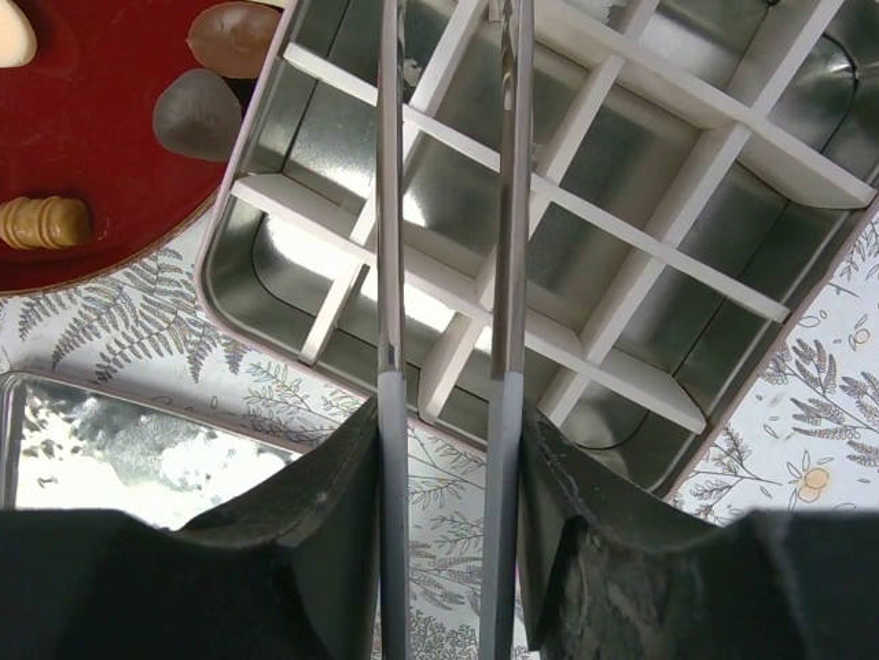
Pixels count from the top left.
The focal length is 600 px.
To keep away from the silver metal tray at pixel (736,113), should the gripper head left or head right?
Left

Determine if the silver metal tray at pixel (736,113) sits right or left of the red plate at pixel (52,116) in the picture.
Right

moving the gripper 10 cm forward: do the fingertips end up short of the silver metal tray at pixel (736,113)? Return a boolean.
False

